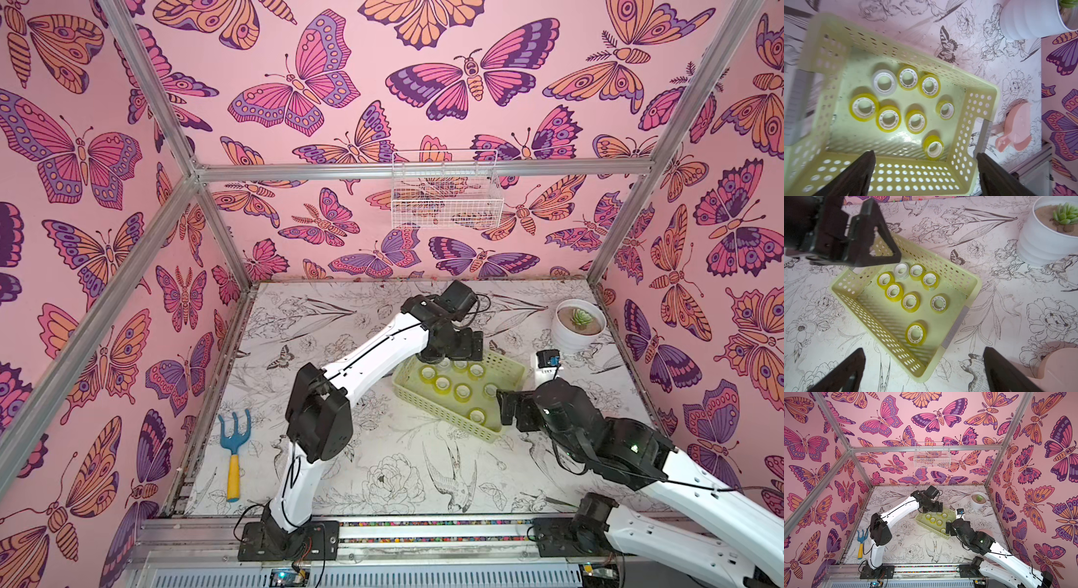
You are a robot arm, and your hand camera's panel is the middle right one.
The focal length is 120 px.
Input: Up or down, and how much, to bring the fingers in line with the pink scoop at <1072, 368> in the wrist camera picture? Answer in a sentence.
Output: Seen from the wrist camera, the pink scoop at <1072, 368> sits off the gripper axis vertically, at 5.6 in down.
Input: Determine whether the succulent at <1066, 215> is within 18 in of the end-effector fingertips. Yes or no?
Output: yes
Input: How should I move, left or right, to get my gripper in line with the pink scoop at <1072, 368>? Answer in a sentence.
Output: The lateral correction needed for the pink scoop at <1072, 368> is to the right.
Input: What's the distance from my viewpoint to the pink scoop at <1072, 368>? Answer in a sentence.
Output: The camera sees the pink scoop at <1072, 368> at a depth of 9.0 in.
